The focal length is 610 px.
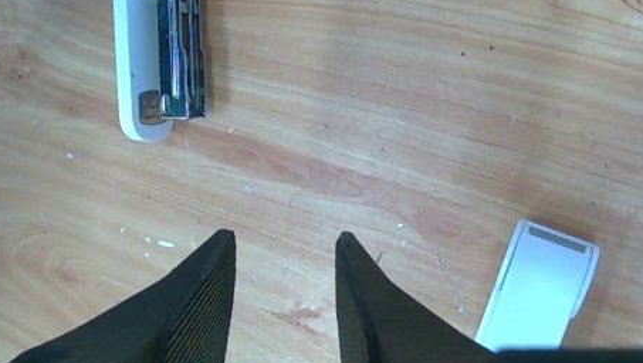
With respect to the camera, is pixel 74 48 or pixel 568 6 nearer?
pixel 568 6

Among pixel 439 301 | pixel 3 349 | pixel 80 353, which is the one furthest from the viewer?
pixel 3 349

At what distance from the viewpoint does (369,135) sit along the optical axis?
0.242 m

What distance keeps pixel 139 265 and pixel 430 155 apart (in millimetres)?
155

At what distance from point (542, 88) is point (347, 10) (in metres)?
0.079

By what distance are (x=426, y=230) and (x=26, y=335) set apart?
0.239 meters

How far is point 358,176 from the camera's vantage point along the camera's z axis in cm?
24.7

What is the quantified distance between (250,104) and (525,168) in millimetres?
115

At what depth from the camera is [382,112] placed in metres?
0.239

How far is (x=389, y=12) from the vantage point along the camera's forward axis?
0.760ft

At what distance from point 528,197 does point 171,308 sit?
162 mm

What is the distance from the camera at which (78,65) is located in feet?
0.970

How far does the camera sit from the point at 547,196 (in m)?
0.220

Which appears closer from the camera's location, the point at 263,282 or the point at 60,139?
the point at 263,282

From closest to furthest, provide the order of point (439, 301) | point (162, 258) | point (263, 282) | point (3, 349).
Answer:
point (439, 301)
point (263, 282)
point (162, 258)
point (3, 349)

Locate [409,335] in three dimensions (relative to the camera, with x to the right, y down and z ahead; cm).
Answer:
(1.2, 2.1, 8.5)

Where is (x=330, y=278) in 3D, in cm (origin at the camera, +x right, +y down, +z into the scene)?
(0.4, 4.1, 25.9)

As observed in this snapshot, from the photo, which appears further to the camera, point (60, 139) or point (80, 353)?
point (60, 139)

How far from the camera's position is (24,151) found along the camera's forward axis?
0.319 m

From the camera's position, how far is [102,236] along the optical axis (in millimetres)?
306

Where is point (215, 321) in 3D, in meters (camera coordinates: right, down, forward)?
(-0.020, 0.026, 0.115)

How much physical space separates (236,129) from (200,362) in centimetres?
17.4

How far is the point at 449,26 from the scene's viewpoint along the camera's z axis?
0.224 m
